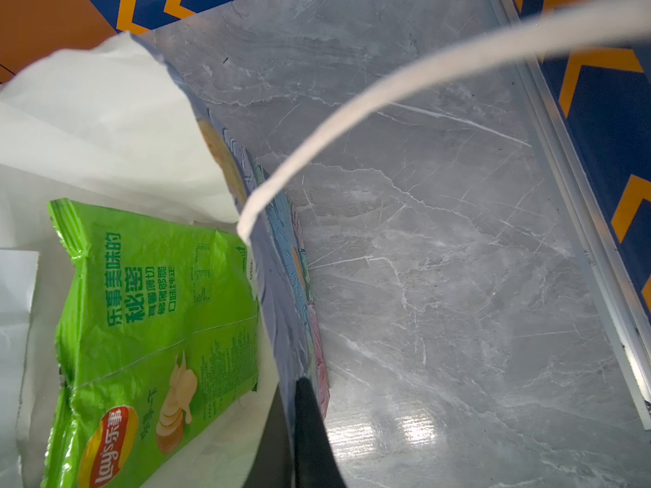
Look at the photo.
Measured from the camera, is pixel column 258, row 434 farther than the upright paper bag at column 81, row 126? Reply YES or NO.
YES
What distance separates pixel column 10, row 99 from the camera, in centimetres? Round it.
10 cm or so.
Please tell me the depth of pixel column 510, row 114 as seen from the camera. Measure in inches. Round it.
Somewhere near 14 in.
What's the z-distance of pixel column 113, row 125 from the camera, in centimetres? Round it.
11 cm, roughly.
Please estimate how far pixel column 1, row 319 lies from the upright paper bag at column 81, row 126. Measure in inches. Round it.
Roughly 4 in in a straight line.
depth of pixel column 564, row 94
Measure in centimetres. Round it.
The camera is 41 cm from pixel column 564, row 94.
